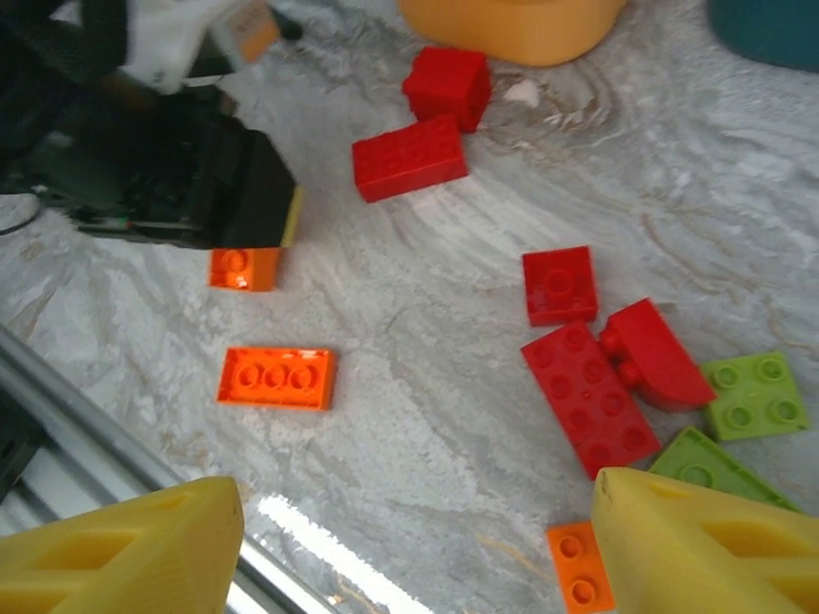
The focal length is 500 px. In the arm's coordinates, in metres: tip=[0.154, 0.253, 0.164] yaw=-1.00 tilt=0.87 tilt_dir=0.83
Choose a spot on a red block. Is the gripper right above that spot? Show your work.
Red block: at (607, 429)
Where the gripper would land: (513, 502)
Offset right in the picture: about 0.044 m
Offset up in the picture: about 0.028 m
Picture right, in the arm's axes = (cos(yaw), sin(yaw)) = (cos(-1.00), sin(-1.00)) = (0.540, -0.841)
Picture up, in the arm's axes = (-sin(yaw), cos(yaw)) = (0.841, 0.540)
Move = offset right * picture right + offset up * picture up = 0.044 * (0.540, -0.841) + 0.028 * (0.841, 0.540) = (0.047, -0.022) m
Target = tip + move = (0.154, 0.253) + (0.047, -0.022) = (0.201, 0.231) m
Distance to move = sqrt(0.047^2 + (-0.022)^2) = 0.052 m
Lined up (within 0.02 m)? 0.052 >= 0.02, so no
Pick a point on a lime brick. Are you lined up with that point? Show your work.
Lime brick: at (758, 403)
Where the gripper would land: (513, 502)
Offset right in the picture: about 0.101 m
Offset up in the picture: about 0.034 m
Picture right, in the arm's axes = (cos(yaw), sin(yaw)) = (cos(-1.00), sin(-1.00)) = (0.540, -0.841)
Picture up, in the arm's axes = (-sin(yaw), cos(yaw)) = (0.841, 0.540)
Move = offset right * picture right + offset up * picture up = 0.101 * (0.540, -0.841) + 0.034 * (0.841, 0.540) = (0.083, -0.067) m
Target = tip + move = (0.154, 0.253) + (0.083, -0.067) = (0.237, 0.186) m
Distance to move = sqrt(0.083^2 + (-0.067)^2) = 0.107 m
Lined up (within 0.02 m)? 0.107 >= 0.02, so no
